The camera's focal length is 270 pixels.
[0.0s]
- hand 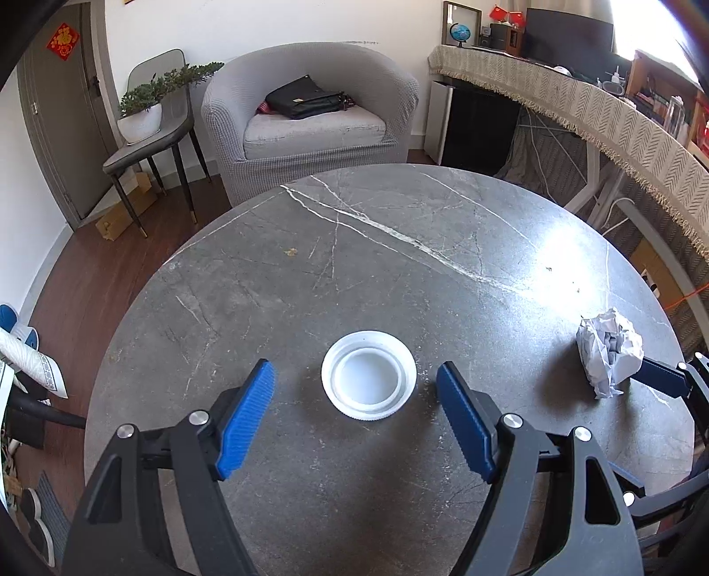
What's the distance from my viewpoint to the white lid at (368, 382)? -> roughly 118 mm
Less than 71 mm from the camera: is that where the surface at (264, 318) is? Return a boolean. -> false
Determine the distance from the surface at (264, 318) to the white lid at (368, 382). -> roughly 65 mm
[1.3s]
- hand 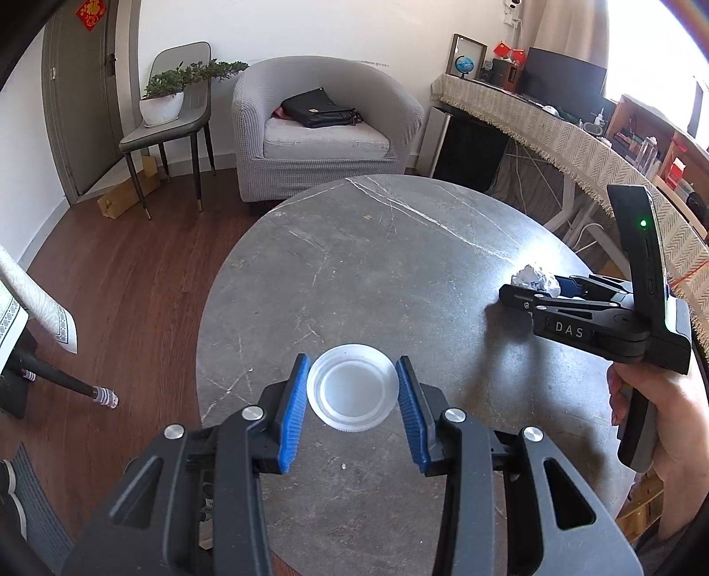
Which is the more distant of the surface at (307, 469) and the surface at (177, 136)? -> the surface at (177, 136)
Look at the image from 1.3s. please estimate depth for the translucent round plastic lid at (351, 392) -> roughly 116 mm
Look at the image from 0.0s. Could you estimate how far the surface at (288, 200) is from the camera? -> roughly 210 mm
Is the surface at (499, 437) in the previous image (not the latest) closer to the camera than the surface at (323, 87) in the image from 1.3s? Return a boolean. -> true
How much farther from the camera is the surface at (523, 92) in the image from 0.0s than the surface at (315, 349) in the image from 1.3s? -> 454 mm
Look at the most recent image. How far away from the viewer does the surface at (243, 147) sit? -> roughly 798 mm
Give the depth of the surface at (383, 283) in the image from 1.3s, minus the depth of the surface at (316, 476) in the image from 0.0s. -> 124 mm
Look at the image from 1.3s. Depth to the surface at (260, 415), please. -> roughly 73 mm
